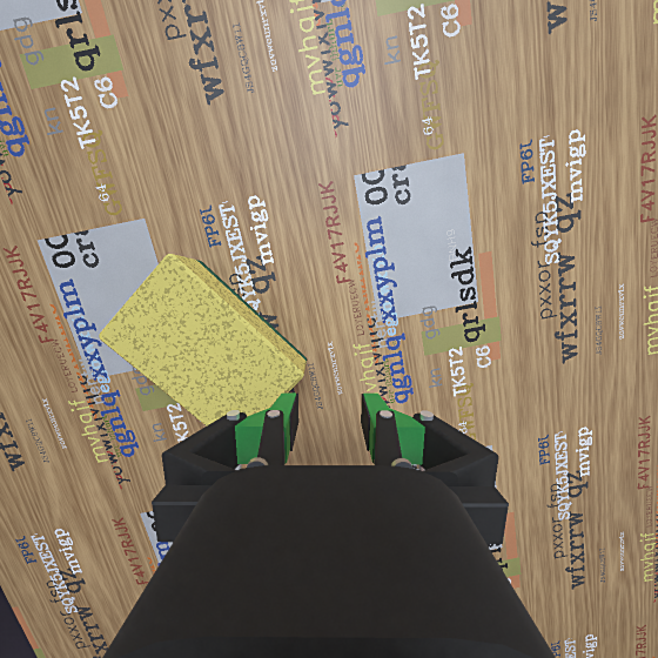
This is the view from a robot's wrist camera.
Q1. Pick the farther one: point [303, 456] or the sponge located at [202, 342]. Tell me briefly.
A1. point [303, 456]

Q2. Let me know the depth of point [589, 529]. Tell me briefly.
A2. Somewhere near 19.5 cm.

Q3. Estimate depth: point [262, 369]. Tell me briefly.
A3. 13.4 cm or so.

